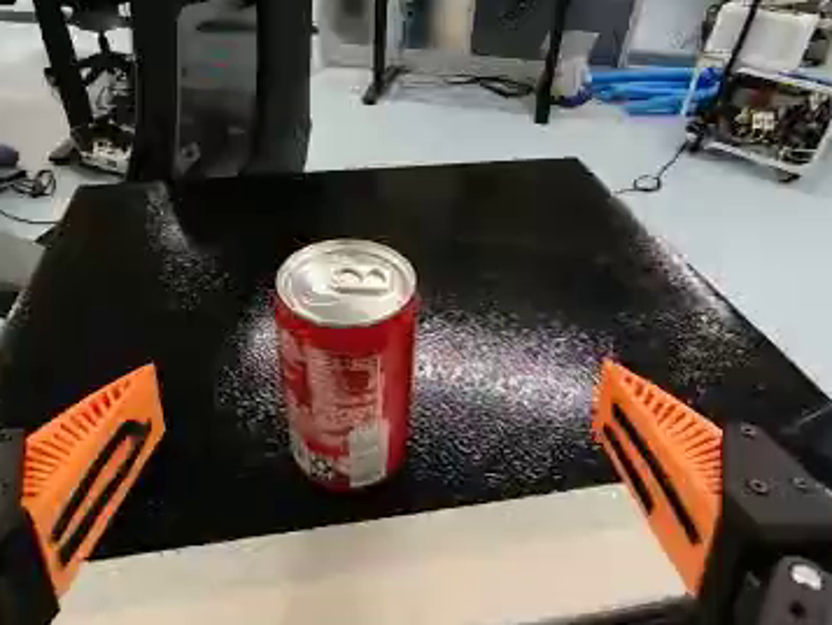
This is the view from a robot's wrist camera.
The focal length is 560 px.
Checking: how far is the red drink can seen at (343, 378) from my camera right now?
roughly 0.220 m
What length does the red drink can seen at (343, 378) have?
roughly 0.116 m
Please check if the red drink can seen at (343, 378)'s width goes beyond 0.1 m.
no
